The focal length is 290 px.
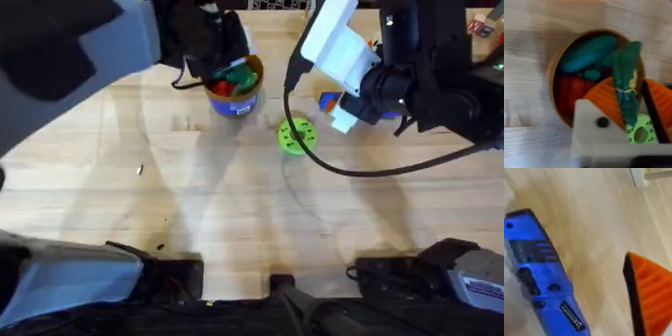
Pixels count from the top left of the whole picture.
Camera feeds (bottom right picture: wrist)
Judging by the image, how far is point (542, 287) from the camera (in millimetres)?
287

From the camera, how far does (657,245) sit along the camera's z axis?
0.502 meters

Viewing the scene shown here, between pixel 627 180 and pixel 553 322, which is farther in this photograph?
pixel 627 180

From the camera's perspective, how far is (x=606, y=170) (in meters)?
0.403

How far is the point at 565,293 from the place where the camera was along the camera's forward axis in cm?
29.8

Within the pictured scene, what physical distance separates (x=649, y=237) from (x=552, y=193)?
204mm

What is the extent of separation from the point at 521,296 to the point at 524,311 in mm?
19

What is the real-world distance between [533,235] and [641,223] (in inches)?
9.51

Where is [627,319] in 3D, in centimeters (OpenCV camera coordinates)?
(6.2, 10.7, 47.0)

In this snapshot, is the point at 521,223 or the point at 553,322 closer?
the point at 521,223

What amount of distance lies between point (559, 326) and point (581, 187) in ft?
0.583

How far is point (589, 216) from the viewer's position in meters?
0.390

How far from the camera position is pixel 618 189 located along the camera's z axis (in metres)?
0.423

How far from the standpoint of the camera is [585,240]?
39.0 centimetres

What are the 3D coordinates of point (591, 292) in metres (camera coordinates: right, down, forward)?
(0.004, 0.057, 0.408)

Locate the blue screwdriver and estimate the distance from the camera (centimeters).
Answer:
(543, 300), 29.3 centimeters

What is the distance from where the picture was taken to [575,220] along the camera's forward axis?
0.375m

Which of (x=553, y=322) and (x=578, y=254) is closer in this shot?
(x=553, y=322)
